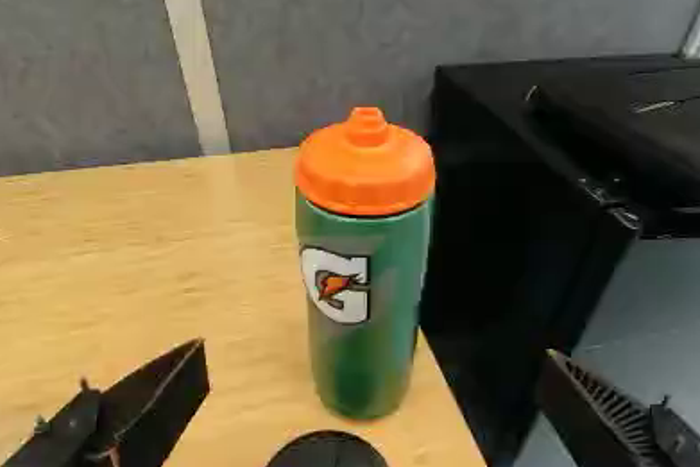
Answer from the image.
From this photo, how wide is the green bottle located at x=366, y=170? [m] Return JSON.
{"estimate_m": 0.063}

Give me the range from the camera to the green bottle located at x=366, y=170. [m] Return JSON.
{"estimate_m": 0.180}

